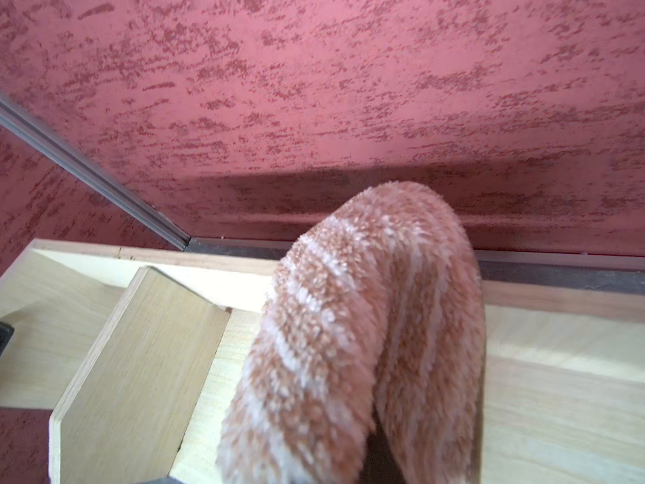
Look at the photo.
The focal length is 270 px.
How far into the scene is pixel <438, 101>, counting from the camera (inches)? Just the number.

12.0

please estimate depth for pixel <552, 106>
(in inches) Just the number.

10.8

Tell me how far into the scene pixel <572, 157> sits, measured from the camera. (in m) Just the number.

0.313

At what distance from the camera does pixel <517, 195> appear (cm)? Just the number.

38.4

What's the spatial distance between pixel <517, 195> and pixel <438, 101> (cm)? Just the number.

19.5

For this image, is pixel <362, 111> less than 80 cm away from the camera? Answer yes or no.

yes

